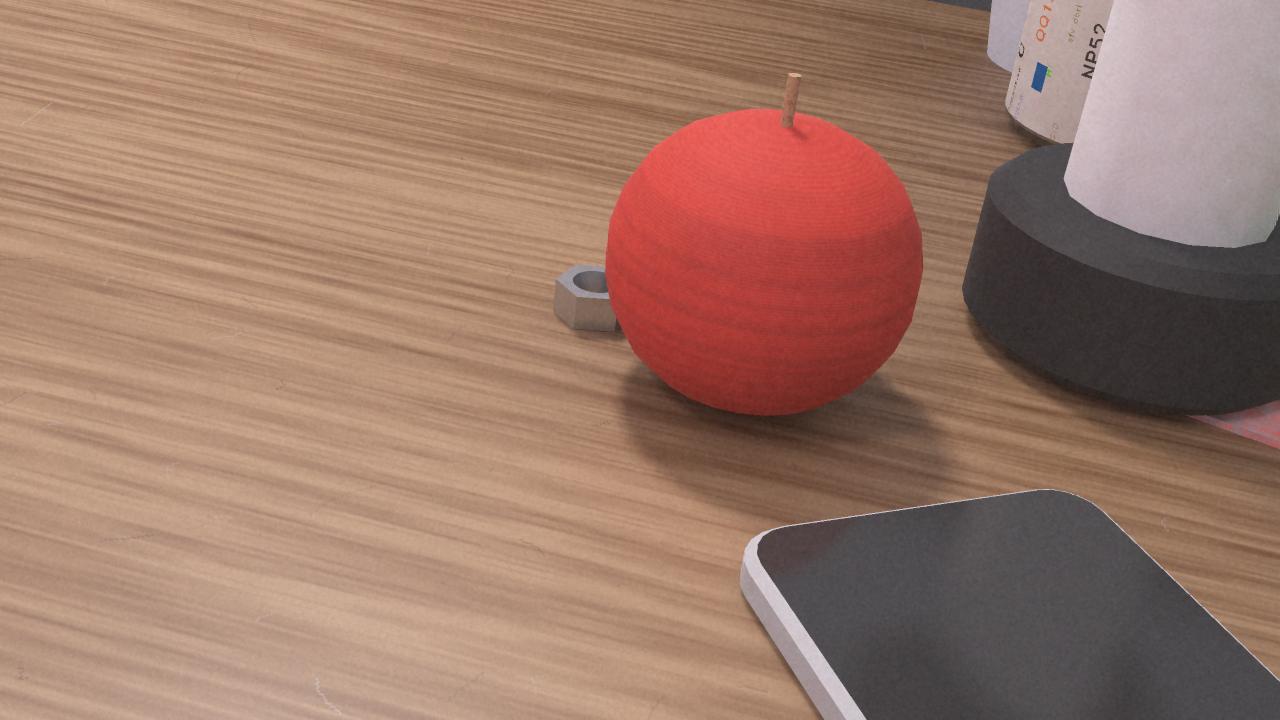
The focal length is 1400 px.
Input: How much is the distance from the nut at pixel (585,299) to pixel (435,500)?
Output: Just about 73 millimeters.
Input: How much is the distance from pixel (1116,211) to pixel (1188,466)?
Output: Just about 58 millimeters.
Input: How much is the distance from pixel (794,617) to pixel (968,218)?
Output: Just about 202 millimeters.
Input: How much is the distance from pixel (255,592) to pixel (711,376)?
Output: Just about 93 millimeters.
